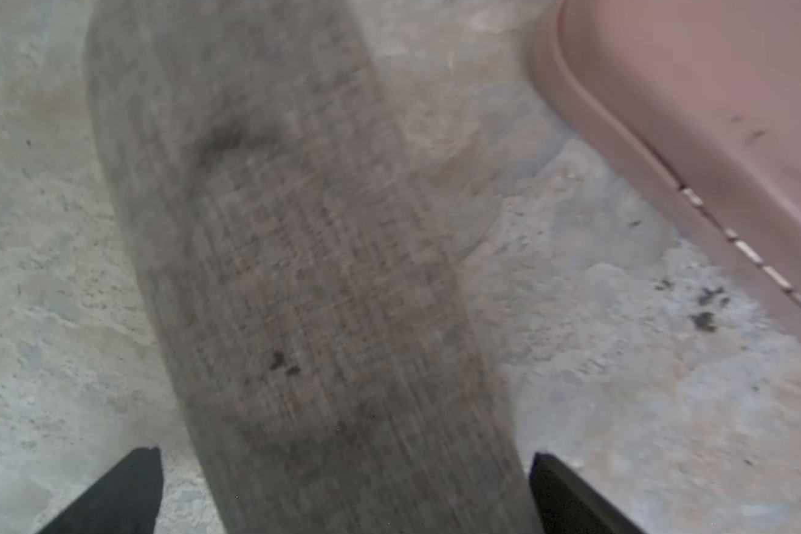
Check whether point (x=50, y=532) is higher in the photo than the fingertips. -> No.
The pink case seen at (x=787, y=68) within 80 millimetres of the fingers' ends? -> No.
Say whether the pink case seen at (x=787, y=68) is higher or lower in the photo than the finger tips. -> Higher.
